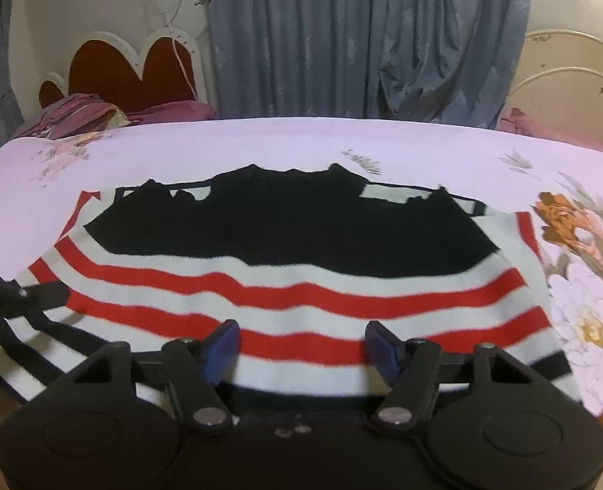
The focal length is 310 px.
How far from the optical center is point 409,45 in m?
1.063

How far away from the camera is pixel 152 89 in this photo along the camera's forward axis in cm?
137.5

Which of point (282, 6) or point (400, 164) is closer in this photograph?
point (400, 164)

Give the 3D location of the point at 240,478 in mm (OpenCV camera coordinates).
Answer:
(-10, 38, 40)

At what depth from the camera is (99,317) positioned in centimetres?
19.0

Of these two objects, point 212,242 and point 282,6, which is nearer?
point 212,242

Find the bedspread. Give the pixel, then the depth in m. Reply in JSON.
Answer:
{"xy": [269, 143], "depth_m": 0.381}

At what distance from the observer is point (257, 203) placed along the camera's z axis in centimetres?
27.9

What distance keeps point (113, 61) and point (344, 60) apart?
48.72 inches

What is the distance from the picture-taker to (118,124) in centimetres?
127.9

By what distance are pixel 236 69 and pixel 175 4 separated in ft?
1.702

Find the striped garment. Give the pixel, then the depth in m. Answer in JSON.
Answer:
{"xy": [294, 278], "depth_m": 0.205}

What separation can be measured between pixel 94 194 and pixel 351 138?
0.321m

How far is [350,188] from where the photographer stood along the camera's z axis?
0.288m

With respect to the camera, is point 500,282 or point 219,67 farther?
point 219,67

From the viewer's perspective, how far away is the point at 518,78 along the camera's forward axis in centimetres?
102.3

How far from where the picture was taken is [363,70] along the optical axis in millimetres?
1199

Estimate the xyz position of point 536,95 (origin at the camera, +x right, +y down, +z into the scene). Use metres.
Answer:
(1.101, -0.714, 1.040)

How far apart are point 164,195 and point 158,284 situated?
0.422 feet

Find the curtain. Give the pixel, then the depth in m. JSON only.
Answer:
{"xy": [353, 42], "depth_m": 1.122}
